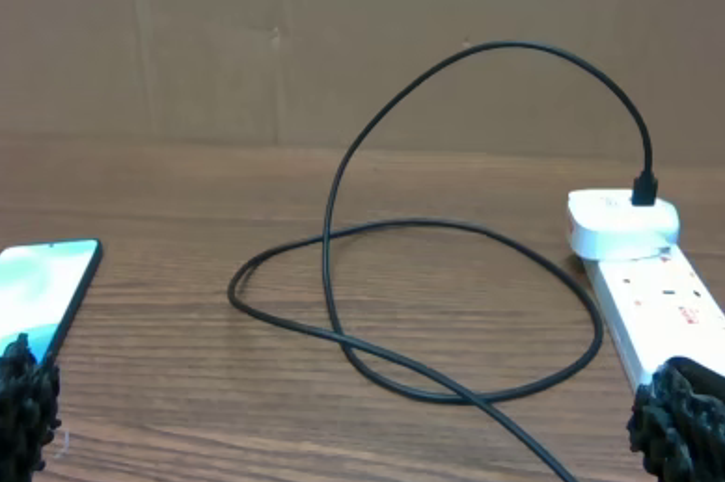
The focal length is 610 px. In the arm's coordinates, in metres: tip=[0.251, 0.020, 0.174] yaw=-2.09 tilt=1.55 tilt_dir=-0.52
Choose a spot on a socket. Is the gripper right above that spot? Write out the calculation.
Socket: pixel (666, 306)
Where the gripper would land: below the picture
Gap right in the picture ≈ 0.181 m
Gap up in the picture ≈ 0.220 m
Picture right, in the arm's axes = (cos(yaw), sin(yaw)) = (cos(-2.09), sin(-2.09)) = (-0.496, -0.868)
Picture up, in the arm's axes = (-sin(yaw), cos(yaw)) = (0.868, -0.496)
Move = gap right × picture right + gap up × picture up = 0.181 × (-0.496, -0.868) + 0.220 × (0.868, -0.496) = (0.101, -0.266) m
Goal = tip + move = (0.251, 0.020) + (0.101, -0.266) = (0.352, -0.246) m
Length of the move = √(0.101² + (-0.266)²) = 0.285 m
Lined up (within 0.02 m)? 0.285 ≥ 0.02, so no
